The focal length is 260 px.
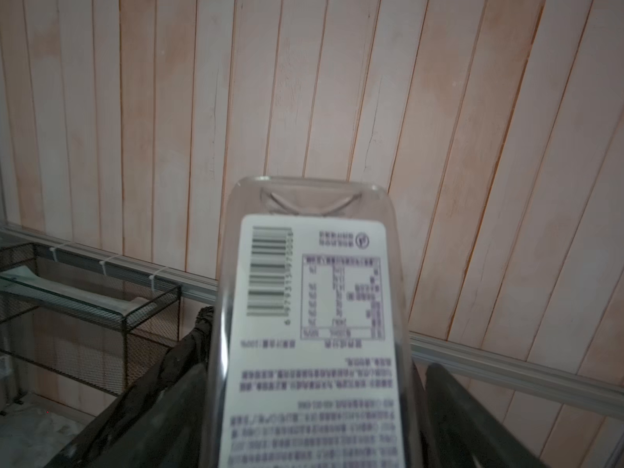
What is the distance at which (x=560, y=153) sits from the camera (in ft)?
1.128

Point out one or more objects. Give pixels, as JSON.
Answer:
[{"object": "clear white-labelled bottle", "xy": [311, 324]}]

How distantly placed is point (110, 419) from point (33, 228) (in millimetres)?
563

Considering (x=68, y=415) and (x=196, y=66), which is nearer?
(x=196, y=66)

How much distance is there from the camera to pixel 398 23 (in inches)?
14.26

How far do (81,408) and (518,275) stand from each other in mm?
959

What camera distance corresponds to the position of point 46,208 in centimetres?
54.4

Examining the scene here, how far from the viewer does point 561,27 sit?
0.319m

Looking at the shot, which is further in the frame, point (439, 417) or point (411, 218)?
point (411, 218)

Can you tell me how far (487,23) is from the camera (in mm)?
337

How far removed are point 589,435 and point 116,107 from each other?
3.089 feet

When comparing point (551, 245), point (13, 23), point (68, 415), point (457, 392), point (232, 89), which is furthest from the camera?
point (68, 415)

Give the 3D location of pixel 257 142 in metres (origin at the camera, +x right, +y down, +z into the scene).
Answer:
(-0.093, -0.145, 0.441)

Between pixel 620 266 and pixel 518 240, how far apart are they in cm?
12.5

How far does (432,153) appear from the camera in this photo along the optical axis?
38.4 centimetres

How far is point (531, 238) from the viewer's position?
0.373m

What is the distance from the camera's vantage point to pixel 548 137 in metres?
0.344

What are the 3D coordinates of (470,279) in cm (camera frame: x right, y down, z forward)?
(24.8, 6.7, 40.5)
